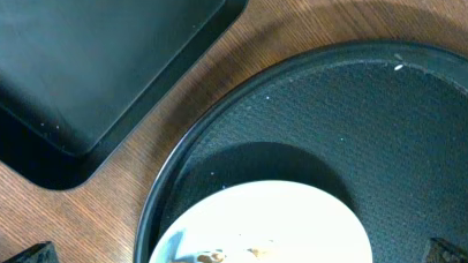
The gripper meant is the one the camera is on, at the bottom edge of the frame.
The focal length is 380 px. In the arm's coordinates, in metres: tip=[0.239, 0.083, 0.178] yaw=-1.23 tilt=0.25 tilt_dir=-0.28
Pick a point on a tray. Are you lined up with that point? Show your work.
Tray: pixel (375, 121)
Where the gripper would land: (206, 112)
Gap right in the image ≈ 0.134 m
Gap up in the image ≈ -0.011 m
Image right, in the arm's axes = (cos(yaw), sin(yaw)) = (cos(-1.23), sin(-1.23)) = (0.334, -0.942)
Image up, in the arm's axes = (-sin(yaw), cos(yaw)) = (0.942, 0.334)
Move = gap right · image right + gap up · image up = 0.134 · (0.334, -0.942) + (-0.011) · (0.942, 0.334) = (0.034, -0.130) m
Goal = tip + move = (0.239, 0.083) + (0.034, -0.130) = (0.273, -0.047) m
Length of the move = √(0.034² + (-0.130)²) = 0.134 m
Lined up (within 0.02 m)? 0.134 ≥ 0.02, so no
